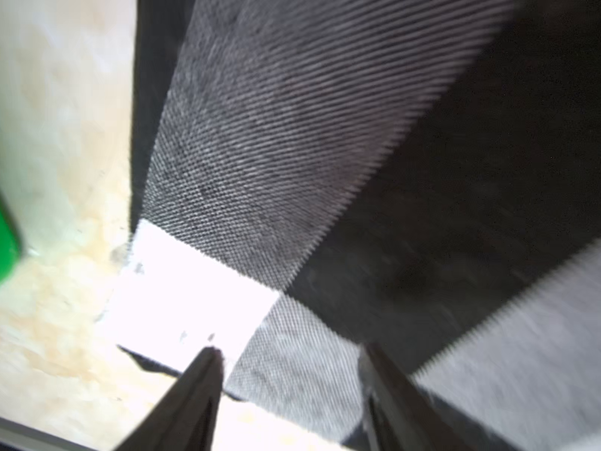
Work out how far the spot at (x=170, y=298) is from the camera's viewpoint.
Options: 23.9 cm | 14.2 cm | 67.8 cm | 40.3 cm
14.2 cm
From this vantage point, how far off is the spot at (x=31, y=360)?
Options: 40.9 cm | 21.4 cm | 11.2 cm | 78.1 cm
21.4 cm
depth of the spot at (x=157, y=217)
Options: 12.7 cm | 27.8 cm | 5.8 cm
12.7 cm
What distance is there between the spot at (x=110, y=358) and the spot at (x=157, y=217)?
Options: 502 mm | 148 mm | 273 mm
148 mm
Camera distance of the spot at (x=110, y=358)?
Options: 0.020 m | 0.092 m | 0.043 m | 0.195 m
0.195 m
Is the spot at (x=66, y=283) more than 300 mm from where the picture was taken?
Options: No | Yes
No
